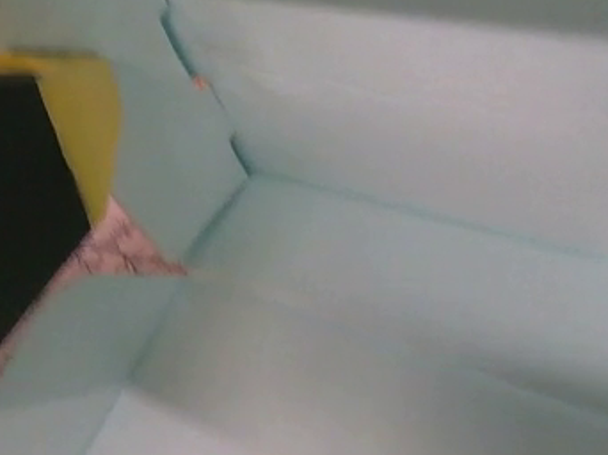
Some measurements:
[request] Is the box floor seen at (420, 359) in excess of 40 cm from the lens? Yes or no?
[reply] No
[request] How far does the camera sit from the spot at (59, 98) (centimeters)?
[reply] Roughly 14.6 cm
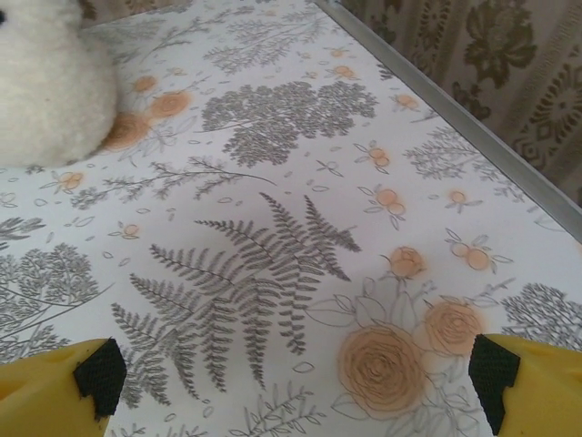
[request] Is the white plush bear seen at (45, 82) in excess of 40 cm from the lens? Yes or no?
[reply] No
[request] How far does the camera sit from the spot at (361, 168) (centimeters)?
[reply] Roughly 23.2 cm
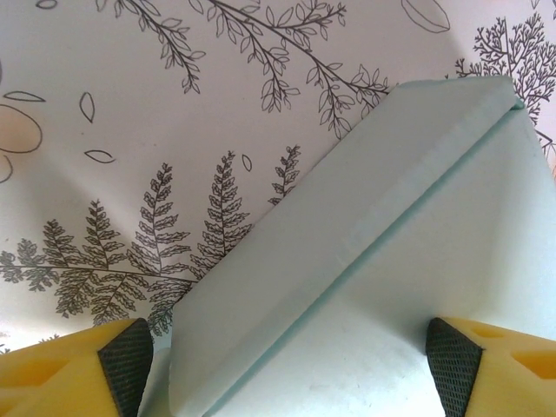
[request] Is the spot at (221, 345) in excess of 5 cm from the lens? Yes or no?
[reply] Yes
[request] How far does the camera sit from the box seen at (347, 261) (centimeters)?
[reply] Roughly 7.3 cm
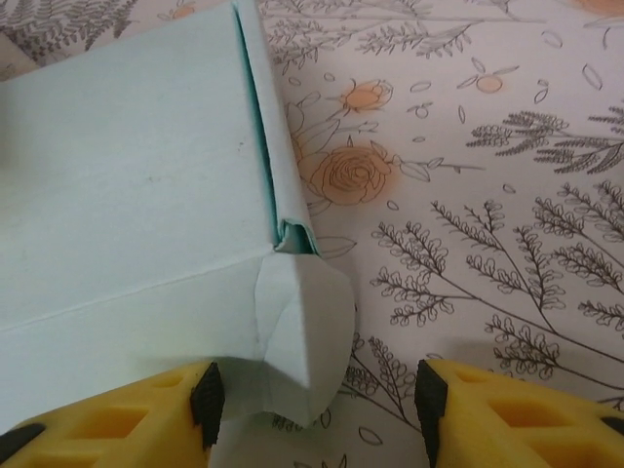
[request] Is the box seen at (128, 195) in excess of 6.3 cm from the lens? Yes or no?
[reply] Yes
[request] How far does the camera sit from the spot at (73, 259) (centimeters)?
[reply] Roughly 9.4 cm
